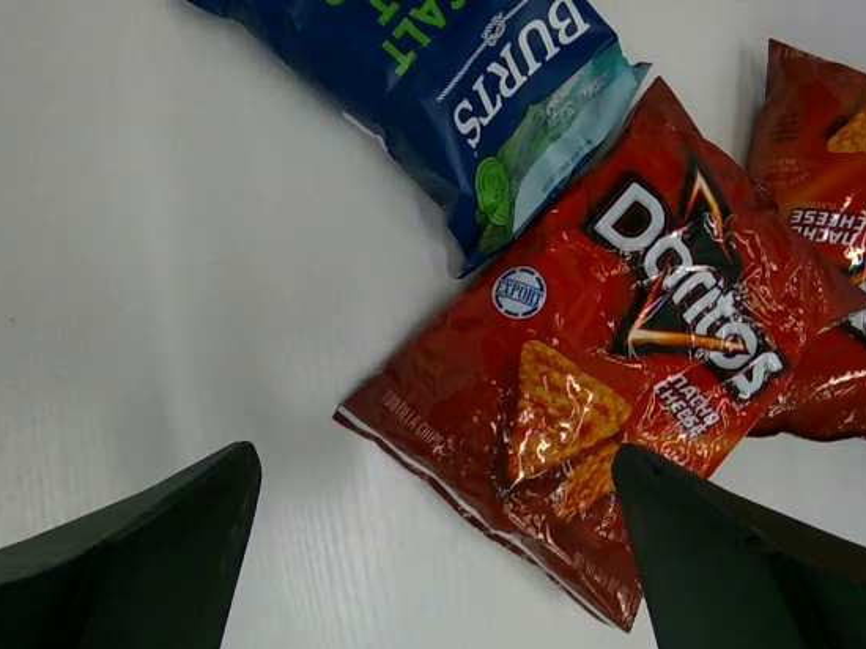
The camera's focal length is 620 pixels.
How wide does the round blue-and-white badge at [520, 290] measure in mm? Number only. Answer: 23
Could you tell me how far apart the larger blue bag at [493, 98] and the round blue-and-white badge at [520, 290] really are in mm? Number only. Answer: 81
